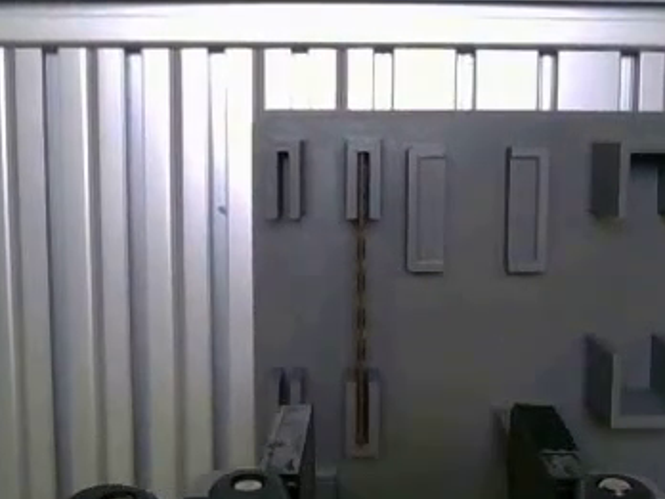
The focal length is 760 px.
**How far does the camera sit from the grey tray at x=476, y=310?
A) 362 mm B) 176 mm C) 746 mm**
A

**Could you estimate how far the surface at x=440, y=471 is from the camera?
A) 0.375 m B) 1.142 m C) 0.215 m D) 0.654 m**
A

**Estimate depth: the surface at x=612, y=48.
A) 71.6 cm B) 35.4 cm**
B

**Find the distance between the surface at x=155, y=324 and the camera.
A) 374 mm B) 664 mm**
A

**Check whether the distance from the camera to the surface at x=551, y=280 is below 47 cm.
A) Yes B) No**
A

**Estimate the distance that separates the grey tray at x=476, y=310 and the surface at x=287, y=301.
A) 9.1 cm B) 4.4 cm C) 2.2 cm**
A

